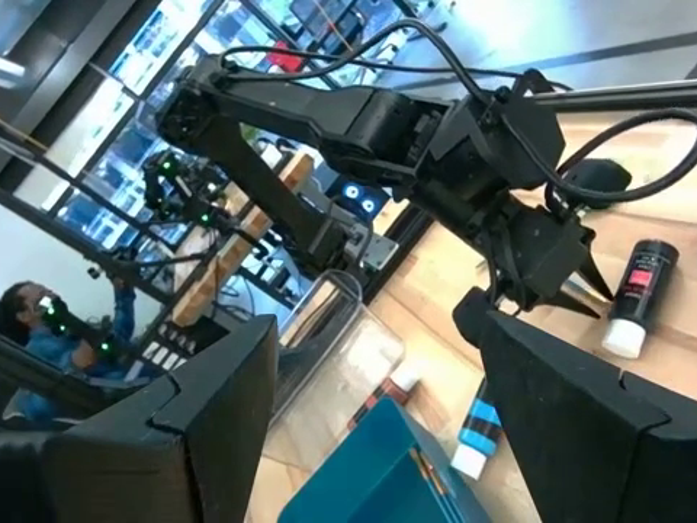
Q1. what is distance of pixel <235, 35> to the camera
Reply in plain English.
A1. The depth is 467 cm.

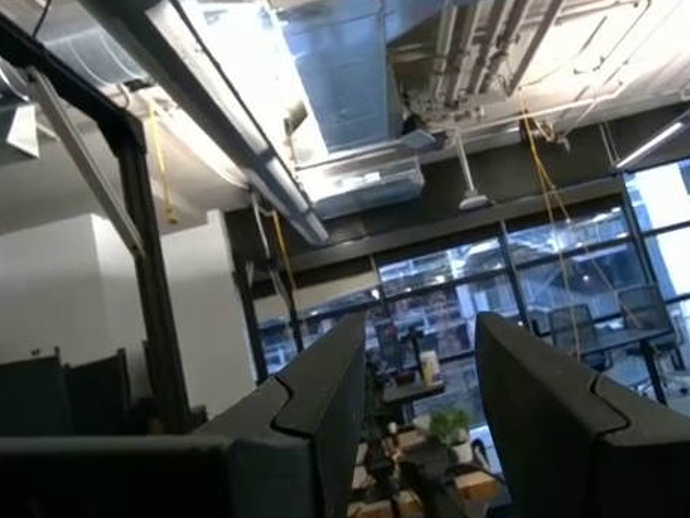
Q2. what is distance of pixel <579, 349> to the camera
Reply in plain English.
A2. The depth is 472 cm.

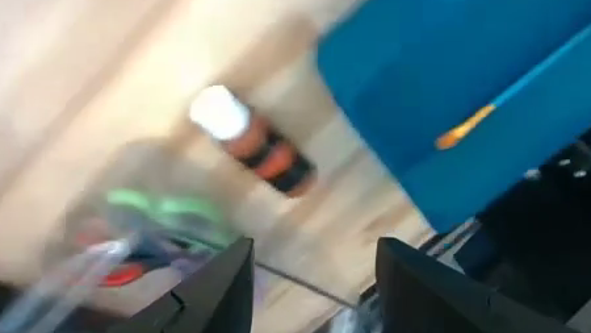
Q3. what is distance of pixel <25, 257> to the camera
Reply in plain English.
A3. The depth is 29 cm.

